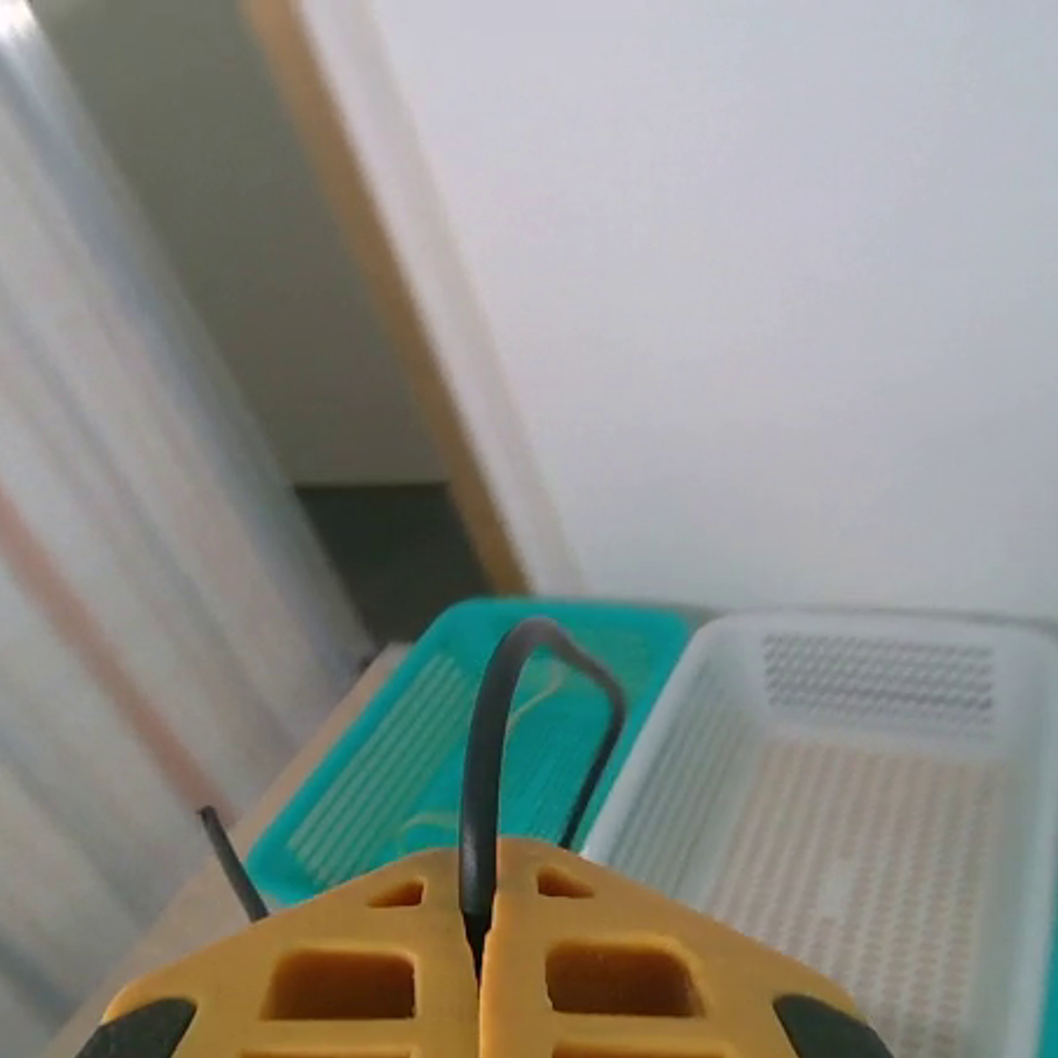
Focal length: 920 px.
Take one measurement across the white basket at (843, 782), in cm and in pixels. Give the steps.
Actual size ≈ 26.6 cm
Opposite edges: (595, 829), (1053, 883)
Size in the image = √((1053 − 595)² + (883 − 829)²) = 461 px
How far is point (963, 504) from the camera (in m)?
0.684
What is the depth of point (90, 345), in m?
0.865
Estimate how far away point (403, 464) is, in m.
3.114
